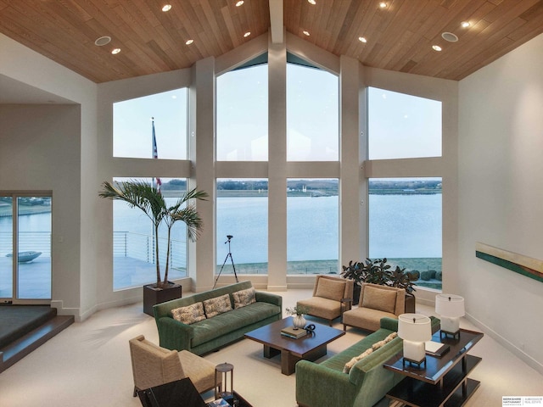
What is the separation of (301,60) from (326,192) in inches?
127

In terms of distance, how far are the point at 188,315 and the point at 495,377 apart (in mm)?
4286

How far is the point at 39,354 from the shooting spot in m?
5.88

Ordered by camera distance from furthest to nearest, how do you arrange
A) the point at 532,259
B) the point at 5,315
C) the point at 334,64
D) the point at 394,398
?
the point at 334,64
the point at 5,315
the point at 532,259
the point at 394,398

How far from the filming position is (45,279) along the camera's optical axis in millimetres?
7574

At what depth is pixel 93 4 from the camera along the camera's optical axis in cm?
528

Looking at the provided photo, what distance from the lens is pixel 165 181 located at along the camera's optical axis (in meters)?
9.02

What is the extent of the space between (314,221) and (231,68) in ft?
13.8

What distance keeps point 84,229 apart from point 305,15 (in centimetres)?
608

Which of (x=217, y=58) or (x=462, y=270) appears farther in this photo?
(x=217, y=58)

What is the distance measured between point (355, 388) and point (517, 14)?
4.88 m

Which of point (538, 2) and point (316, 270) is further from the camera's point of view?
point (316, 270)

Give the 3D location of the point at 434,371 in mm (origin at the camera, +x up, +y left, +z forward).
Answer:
(-1701, -1649, 3963)

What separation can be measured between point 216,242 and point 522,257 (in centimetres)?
632

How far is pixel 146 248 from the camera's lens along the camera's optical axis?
28.7ft

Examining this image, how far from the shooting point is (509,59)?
597 cm

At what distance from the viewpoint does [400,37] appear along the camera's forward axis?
684 cm

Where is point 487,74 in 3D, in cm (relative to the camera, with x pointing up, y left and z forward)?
(218, -363, 660)

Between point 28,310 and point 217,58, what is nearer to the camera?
point 28,310

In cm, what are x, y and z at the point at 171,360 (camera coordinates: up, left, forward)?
(-165, 105, 412)

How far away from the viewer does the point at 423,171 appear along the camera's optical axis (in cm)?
822

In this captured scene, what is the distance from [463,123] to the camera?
7500 mm

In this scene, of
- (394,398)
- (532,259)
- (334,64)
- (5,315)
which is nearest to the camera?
(394,398)
